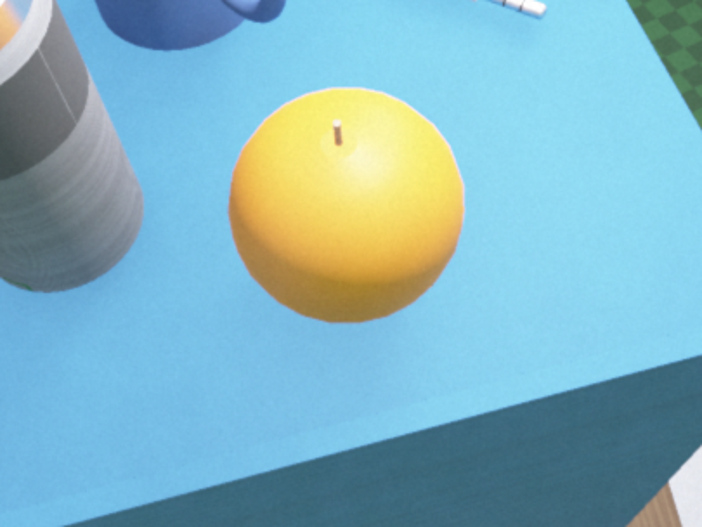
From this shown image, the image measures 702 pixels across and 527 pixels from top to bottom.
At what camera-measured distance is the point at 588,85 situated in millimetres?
376

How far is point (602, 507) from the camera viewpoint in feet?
1.69

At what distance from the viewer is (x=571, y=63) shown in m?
0.38

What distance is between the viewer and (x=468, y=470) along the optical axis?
1.227ft

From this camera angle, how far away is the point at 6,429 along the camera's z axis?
31.9cm

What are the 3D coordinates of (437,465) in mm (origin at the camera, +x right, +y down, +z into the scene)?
(33, 77, 355)

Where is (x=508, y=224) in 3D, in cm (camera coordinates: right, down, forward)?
(5.8, -1.5, 34.8)

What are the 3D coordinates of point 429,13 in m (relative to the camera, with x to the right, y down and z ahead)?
(0.033, -0.108, 0.399)

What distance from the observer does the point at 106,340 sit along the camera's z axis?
0.33 meters

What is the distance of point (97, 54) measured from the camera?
15.67 inches

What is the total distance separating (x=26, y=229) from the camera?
29.8 cm

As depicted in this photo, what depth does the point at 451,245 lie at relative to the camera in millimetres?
297
